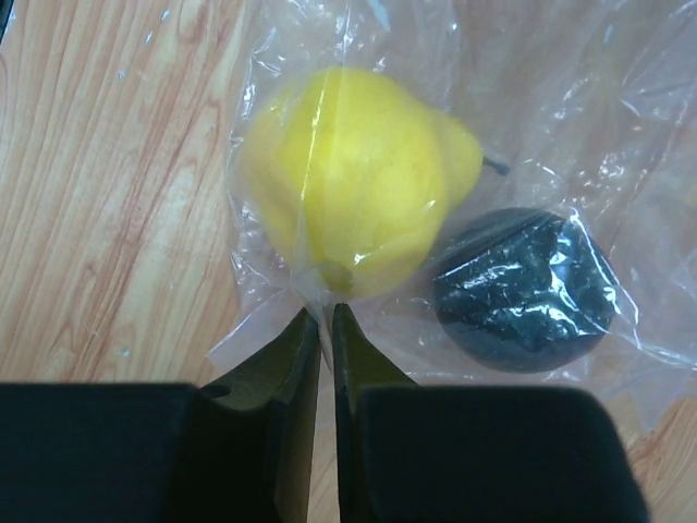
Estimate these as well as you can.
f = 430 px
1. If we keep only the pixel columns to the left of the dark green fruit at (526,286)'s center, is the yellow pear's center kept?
Yes.
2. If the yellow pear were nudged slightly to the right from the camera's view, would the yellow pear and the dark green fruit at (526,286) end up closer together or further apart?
Closer together.
